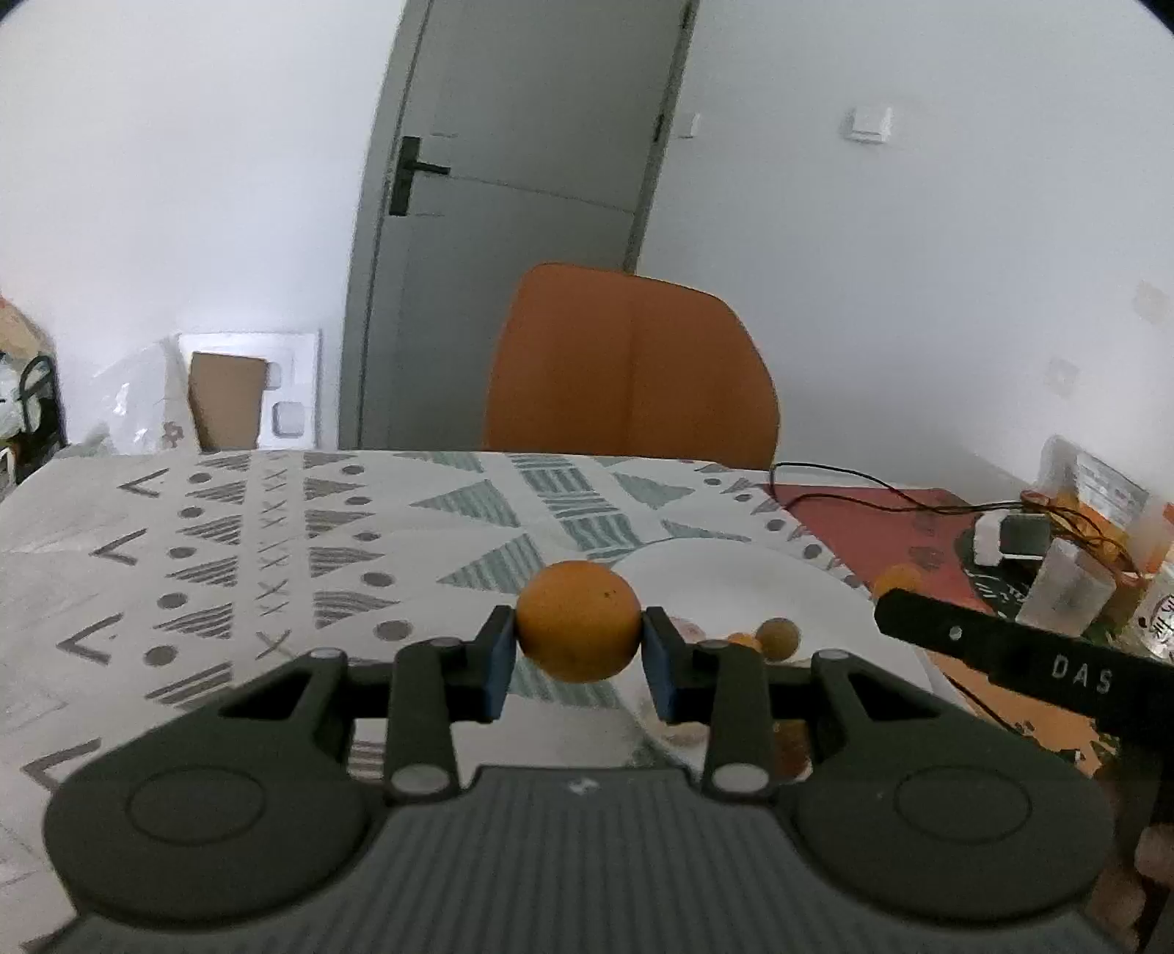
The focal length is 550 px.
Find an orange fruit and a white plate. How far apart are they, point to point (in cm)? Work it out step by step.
Orange fruit: pixel (577, 610), depth ≈ 13.6 cm
White plate: pixel (715, 584), depth ≈ 33.0 cm
Difference across the image ≈ 8.9 cm
Depth difference = 33.0 - 13.6 = 19.4 cm
Total distance = √(difference across the image² + depth difference²) = √(8.9² + 19.4²) = 21.3 cm
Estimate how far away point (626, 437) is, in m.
0.786
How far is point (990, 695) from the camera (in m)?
0.308
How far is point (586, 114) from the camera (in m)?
1.336
